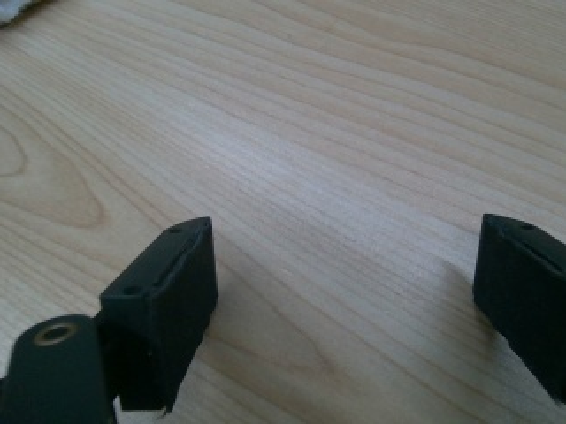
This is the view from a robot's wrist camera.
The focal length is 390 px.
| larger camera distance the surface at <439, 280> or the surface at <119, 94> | surface at <119, 94> |
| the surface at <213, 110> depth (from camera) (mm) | 142 |
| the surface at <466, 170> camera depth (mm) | 122 |
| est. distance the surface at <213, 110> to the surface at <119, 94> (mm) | 37 |
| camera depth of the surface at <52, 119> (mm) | 144 |
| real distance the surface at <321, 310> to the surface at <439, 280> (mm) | 35 |
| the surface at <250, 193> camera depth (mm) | 123 |
